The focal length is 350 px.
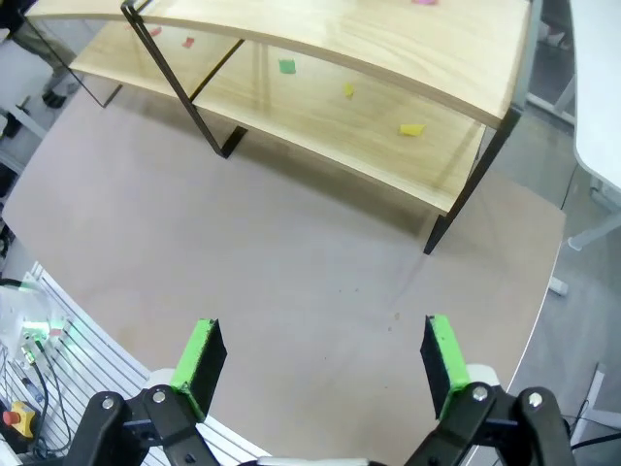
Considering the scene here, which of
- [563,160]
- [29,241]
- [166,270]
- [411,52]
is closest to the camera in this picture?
[411,52]

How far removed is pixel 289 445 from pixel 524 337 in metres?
0.41

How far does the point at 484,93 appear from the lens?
0.23 meters

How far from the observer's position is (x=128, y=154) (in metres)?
0.67

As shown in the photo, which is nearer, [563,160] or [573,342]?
[573,342]

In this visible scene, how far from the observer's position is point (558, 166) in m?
1.43

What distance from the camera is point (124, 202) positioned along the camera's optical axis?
24.92 inches

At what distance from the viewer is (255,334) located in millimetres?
531

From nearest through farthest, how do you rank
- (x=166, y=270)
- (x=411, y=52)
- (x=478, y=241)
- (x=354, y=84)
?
(x=411, y=52)
(x=354, y=84)
(x=478, y=241)
(x=166, y=270)

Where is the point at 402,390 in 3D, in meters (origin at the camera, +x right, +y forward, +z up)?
(0.139, 0.479, -0.225)

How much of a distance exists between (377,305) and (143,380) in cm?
53.2

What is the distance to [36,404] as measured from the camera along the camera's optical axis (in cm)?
65.3

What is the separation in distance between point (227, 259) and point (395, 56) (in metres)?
0.43

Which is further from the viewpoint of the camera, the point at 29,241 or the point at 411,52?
the point at 29,241

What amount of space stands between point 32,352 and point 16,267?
1.54 m

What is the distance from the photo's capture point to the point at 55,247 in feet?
2.06

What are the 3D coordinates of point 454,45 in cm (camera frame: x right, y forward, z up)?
(12.0, 24.2, 16.2)

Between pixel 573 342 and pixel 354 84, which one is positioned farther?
pixel 573 342

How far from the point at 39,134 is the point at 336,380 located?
7.507 feet

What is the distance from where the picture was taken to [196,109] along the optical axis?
48.8cm

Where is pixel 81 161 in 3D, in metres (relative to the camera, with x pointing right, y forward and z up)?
(-0.533, 0.685, 0.185)

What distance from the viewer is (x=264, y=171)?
0.61 m

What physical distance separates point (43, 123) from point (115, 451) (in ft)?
9.57
